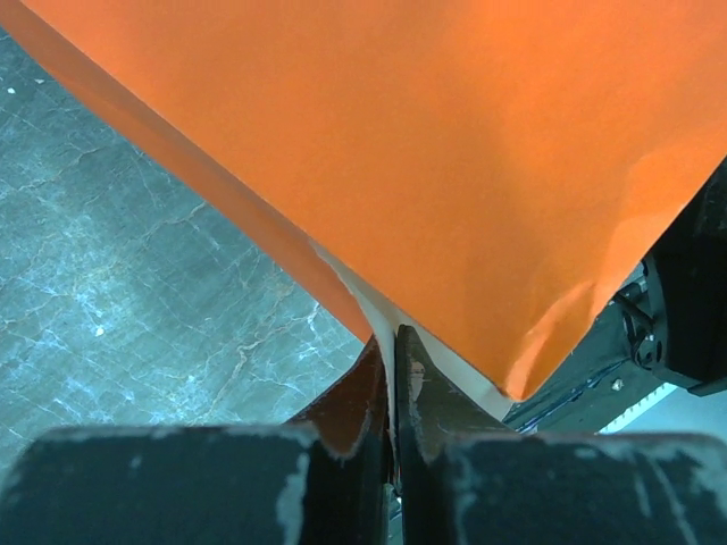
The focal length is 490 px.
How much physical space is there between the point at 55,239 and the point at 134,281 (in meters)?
0.045

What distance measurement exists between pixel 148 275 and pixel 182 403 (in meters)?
0.083

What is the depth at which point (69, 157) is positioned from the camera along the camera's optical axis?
27.2cm

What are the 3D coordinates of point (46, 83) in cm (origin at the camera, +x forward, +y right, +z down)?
(26.4, -16.2, -9.7)

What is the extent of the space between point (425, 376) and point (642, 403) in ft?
1.461

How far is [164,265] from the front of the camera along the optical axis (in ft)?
0.974

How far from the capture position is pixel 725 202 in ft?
0.513

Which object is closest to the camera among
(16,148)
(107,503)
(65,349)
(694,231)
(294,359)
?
(107,503)

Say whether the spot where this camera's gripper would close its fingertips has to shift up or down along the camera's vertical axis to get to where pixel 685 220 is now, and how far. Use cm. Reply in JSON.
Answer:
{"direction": "up", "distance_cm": 3.7}

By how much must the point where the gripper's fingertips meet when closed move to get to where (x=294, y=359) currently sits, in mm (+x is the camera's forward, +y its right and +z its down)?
(185, -55, 39)

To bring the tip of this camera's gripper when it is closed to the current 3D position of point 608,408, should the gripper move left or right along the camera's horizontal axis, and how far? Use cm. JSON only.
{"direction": "right", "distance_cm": 21.7}

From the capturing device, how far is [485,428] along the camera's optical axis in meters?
0.075

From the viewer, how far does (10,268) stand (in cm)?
27.3

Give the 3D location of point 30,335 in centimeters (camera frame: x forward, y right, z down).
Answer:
(28.1, -18.2, 3.5)

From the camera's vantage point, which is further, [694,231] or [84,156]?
[84,156]

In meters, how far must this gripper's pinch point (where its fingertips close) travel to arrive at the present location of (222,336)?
0.194

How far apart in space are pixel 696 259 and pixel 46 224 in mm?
306

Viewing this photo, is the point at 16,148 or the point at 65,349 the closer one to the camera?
the point at 16,148

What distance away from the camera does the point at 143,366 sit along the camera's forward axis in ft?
0.994

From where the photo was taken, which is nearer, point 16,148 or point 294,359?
point 16,148

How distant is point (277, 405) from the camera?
0.335 metres

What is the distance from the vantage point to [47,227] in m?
0.275

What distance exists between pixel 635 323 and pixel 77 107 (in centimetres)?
44.8

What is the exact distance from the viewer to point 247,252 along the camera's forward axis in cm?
31.1

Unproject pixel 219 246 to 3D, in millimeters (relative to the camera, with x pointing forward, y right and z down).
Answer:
(305, -86, -15)

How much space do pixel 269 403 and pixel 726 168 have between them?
0.284 m

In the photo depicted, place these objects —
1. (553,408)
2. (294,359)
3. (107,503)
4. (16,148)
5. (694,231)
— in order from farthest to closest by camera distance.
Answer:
(553,408) > (294,359) > (16,148) > (694,231) > (107,503)
